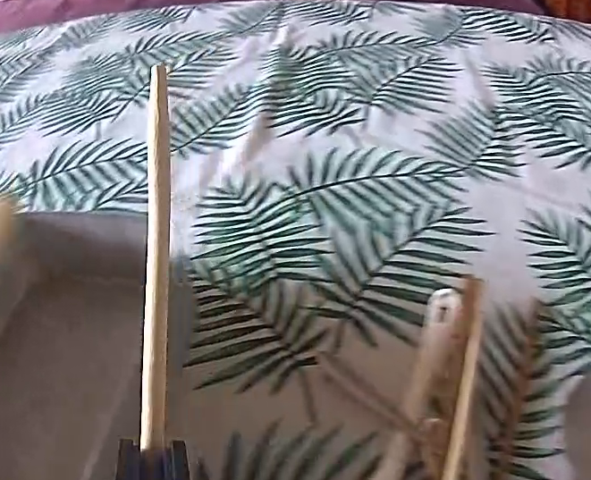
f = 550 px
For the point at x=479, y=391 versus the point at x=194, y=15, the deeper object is the point at x=194, y=15.
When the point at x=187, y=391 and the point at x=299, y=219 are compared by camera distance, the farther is the point at x=299, y=219.
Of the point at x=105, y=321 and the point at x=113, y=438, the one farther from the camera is the point at x=105, y=321.
